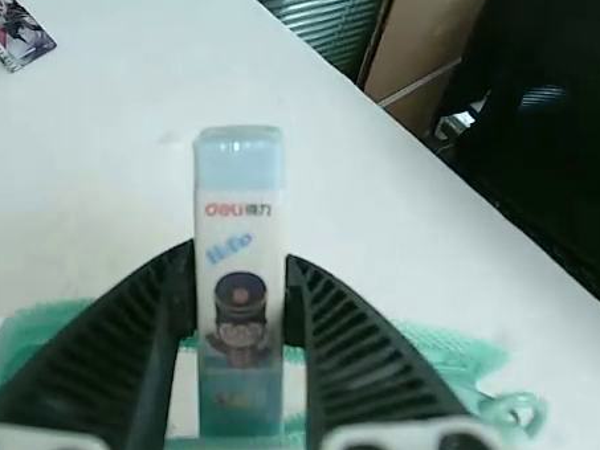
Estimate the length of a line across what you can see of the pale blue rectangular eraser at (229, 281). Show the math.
Actual size ≈ 1.7 cm
Endpoints: (195, 281), (282, 281)
Size in the image = 282 − 195 = 87 px
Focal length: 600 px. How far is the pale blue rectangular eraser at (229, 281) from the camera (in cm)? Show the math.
Depth = focal length × actual size ÷ size in the image = 600 × 1.7 ÷ 87 = 11.7 cm
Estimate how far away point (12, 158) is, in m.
0.402
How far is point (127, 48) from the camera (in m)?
0.509
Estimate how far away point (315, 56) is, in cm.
56.7
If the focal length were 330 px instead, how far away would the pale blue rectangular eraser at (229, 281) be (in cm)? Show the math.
Depth = focal length × actual size ÷ size in the image = 330 × 1.7 ÷ 87 = 6.4 cm
